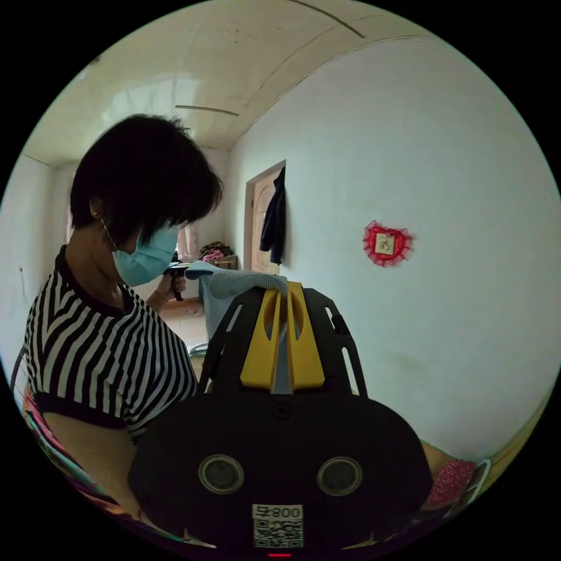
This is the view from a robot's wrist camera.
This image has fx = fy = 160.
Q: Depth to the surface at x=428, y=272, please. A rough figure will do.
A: Roughly 53 cm
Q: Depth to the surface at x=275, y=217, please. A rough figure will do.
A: Roughly 127 cm
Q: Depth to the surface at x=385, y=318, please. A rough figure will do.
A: Roughly 73 cm
